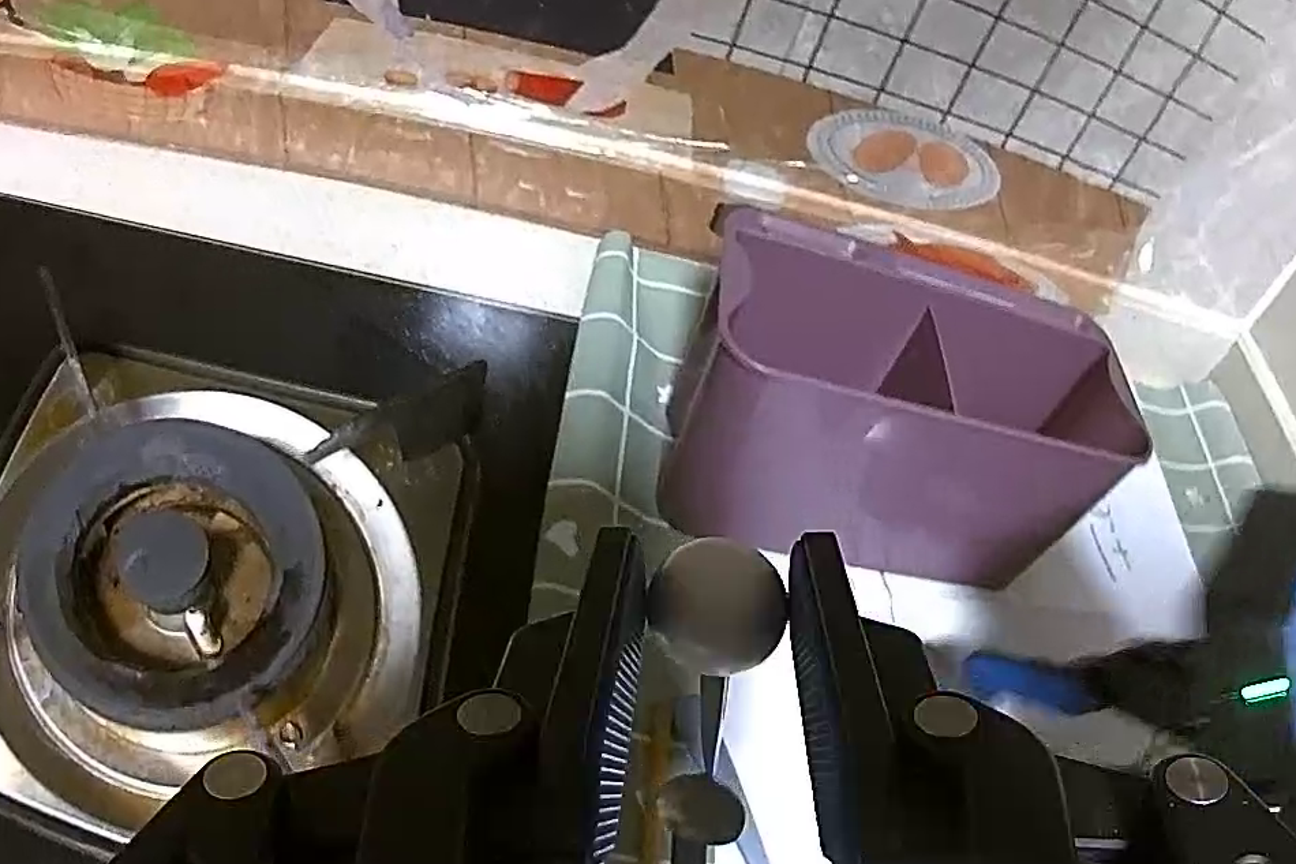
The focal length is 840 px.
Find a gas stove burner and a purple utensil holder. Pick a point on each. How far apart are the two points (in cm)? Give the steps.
Gas stove burner: pixel (173, 558), depth ≈ 22.8 cm
Purple utensil holder: pixel (901, 404), depth ≈ 28.9 cm
Gap in the image plane ≈ 24.8 cm
Depth gap = 28.9 - 22.8 = 6.1 cm
Straight-line distance = sqrt(gap in the image plane^2 + depth gap^2) = sqrt(24.8^2 + 6.1^2) = 25.5 cm
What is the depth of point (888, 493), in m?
0.32
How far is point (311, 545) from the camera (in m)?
0.25
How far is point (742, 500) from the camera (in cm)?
33.1
